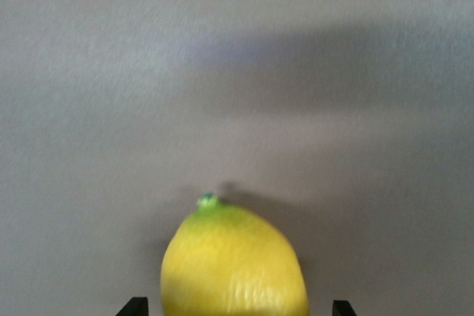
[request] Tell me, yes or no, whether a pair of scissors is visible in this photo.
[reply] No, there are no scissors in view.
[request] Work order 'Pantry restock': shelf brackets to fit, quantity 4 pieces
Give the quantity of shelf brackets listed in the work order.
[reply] 4 pieces
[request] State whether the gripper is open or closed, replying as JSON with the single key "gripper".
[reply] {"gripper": "open"}
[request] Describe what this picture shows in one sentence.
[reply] A yellow lemon with a greenish tip lies on a plain grey surface, with two dark gripper tips at the bottom edge on either side of it.
